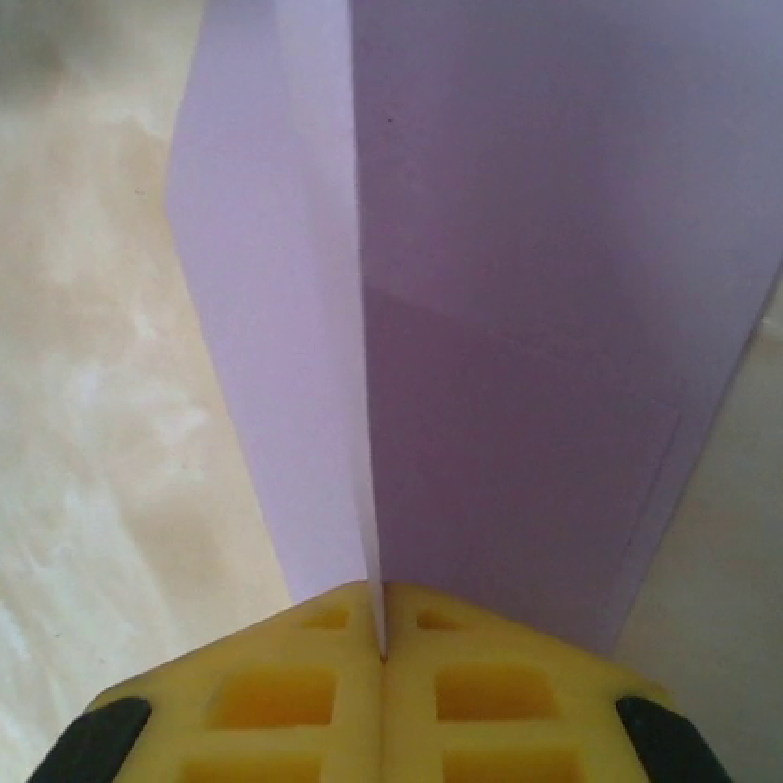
The approach-axis offset between the TCP and the paper at pixel <603, 82> is 22 mm.
The side-to-side move that centers the gripper on the paper at pixel <603, 82> is 26 mm right.
